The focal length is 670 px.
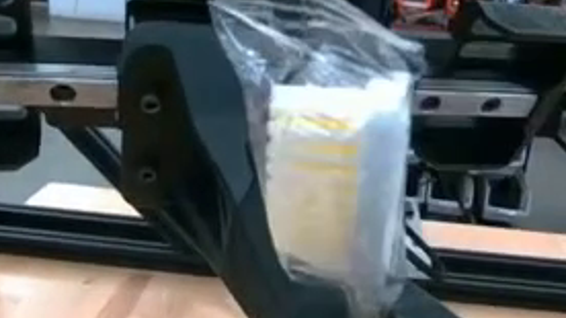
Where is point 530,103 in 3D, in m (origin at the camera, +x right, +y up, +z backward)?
(0.073, 0.016, -0.195)

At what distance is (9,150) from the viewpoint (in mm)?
187

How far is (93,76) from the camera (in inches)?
6.53

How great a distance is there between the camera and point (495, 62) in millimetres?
192

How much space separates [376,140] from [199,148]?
67mm

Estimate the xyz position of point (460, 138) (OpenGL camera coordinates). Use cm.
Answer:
(5.7, 0.6, -21.1)

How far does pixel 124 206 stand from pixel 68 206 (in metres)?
0.058

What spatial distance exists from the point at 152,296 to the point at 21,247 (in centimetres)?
14.8

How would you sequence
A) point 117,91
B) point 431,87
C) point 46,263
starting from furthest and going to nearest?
1. point 46,263
2. point 431,87
3. point 117,91

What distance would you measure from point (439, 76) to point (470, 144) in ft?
0.104

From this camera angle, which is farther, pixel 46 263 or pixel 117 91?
pixel 46 263

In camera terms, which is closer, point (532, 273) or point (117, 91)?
point (117, 91)

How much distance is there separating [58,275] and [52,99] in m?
0.471

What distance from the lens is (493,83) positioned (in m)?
0.193

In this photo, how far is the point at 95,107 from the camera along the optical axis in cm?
17.0

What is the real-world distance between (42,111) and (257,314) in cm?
7.8

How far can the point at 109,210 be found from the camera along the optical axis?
70.7cm

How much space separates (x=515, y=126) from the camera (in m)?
0.207

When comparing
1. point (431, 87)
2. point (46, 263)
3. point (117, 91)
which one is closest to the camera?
point (117, 91)

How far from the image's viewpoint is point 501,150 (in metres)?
0.211

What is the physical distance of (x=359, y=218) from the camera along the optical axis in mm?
92

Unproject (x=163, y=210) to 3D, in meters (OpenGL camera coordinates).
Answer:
(-0.031, -0.013, -0.172)
